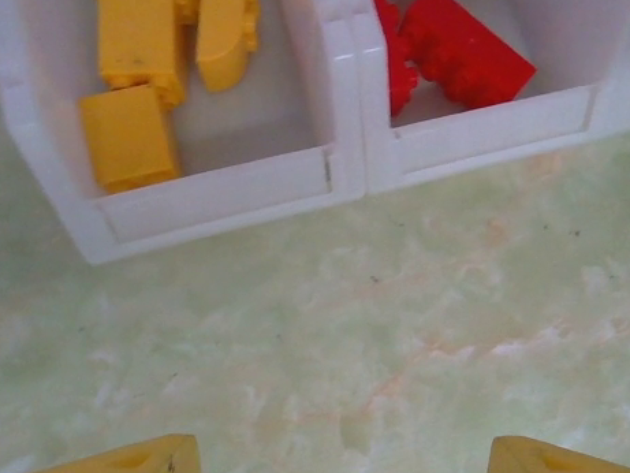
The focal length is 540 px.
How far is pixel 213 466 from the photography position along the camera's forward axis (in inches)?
9.35

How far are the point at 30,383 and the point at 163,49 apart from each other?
0.519ft

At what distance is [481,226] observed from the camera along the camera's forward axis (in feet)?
0.871

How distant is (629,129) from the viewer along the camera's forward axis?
0.805 ft

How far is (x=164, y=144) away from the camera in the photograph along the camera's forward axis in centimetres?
23.0

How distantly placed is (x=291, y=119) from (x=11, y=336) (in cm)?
16.4

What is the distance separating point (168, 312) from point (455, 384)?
0.139 meters

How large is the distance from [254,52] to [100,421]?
0.190m

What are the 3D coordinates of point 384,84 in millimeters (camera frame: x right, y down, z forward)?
(26, -57, 203)

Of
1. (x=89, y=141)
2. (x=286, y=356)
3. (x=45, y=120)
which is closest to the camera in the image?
(x=45, y=120)

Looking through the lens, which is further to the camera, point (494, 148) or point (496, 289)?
point (496, 289)

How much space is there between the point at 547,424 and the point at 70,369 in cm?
22.4

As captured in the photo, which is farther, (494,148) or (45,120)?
(494,148)

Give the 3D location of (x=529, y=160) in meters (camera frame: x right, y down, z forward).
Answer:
(0.111, -0.039, 0.274)

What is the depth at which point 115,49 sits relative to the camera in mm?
236

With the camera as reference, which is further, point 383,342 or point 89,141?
point 383,342

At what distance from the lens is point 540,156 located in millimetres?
274

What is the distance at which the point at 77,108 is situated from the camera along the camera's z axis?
0.228 meters

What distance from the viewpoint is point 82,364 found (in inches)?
9.58

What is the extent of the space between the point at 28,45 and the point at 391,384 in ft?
0.654

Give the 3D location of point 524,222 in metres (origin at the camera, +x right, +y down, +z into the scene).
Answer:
(0.106, -0.007, 0.267)

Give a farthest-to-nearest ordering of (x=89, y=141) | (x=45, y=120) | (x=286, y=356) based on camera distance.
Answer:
(x=286, y=356) → (x=89, y=141) → (x=45, y=120)

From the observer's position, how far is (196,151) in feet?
0.863
